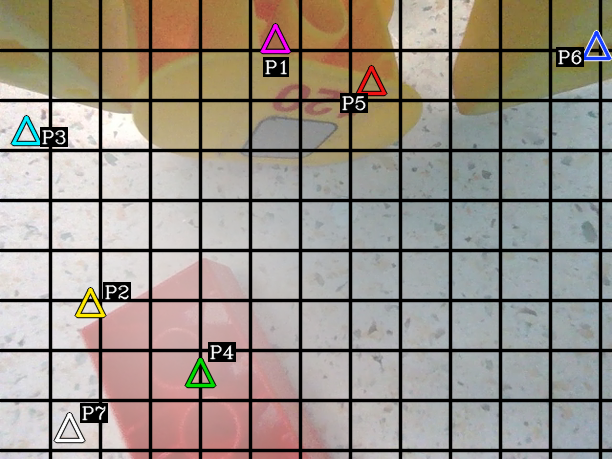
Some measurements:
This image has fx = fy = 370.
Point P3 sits 117 millimeters from the camera.
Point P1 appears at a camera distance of 70 millimeters.
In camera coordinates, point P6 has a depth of 68 millimeters.
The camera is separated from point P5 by 69 millimeters.
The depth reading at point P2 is 104 millimeters.
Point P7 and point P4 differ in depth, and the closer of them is point P4.
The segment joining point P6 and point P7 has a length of 148 millimeters.
